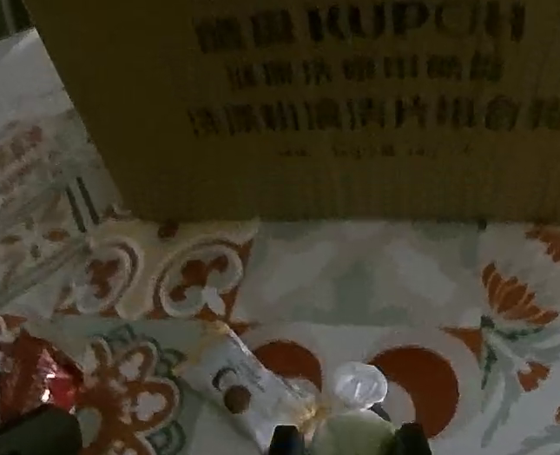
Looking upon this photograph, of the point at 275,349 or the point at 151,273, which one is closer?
the point at 275,349

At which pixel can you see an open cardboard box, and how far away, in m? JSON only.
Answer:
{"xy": [365, 44], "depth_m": 0.155}

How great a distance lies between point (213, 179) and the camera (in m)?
0.217

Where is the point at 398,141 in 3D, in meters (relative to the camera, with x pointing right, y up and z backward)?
(0.040, 0.030, -0.180)

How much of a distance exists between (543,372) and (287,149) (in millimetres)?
117

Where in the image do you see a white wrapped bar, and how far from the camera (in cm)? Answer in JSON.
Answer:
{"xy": [235, 380], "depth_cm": 16.3}

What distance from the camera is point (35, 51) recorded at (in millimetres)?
561

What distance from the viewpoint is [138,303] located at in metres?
0.215

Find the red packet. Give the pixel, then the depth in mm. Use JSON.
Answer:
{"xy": [36, 376], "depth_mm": 124}

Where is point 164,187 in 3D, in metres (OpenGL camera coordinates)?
(-0.050, 0.018, -0.228)

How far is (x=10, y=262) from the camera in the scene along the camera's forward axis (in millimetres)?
263

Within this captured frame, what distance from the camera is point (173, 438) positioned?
165 mm

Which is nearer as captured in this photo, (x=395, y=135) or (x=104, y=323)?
(x=395, y=135)

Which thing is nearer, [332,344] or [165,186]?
[332,344]

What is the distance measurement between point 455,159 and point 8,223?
0.252 metres

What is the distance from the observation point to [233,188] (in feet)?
0.714

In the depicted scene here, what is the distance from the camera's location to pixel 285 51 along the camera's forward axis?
0.164m

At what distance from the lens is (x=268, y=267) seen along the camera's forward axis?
21.0 centimetres

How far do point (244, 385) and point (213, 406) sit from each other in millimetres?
18

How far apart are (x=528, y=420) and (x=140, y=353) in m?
0.139
